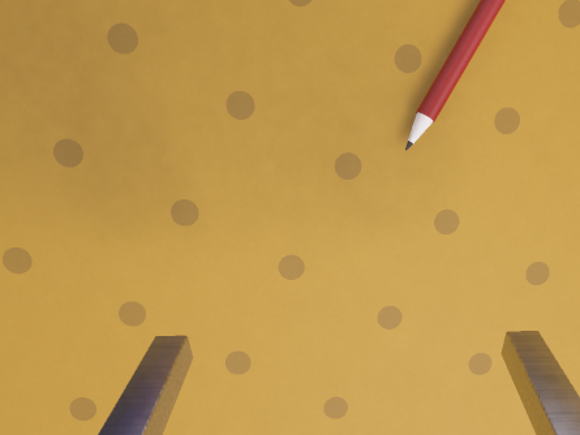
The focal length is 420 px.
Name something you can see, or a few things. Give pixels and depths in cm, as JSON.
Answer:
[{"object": "pen", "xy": [485, 12], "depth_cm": 14.8}]

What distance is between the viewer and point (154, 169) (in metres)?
0.174

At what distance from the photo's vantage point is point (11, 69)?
17.0 centimetres

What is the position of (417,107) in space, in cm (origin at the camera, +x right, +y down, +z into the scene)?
(5.2, -4.5, 16.4)

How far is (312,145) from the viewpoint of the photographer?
168 millimetres

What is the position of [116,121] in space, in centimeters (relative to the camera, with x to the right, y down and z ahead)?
(-6.5, -3.7, 17.1)

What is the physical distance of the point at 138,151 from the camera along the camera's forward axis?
0.173m

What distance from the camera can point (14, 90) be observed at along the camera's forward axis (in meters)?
0.171

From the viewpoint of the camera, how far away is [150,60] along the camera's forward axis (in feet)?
0.547

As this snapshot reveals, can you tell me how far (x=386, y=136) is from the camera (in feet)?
0.545

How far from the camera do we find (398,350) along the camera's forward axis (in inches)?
7.14

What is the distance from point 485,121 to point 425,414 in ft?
0.440
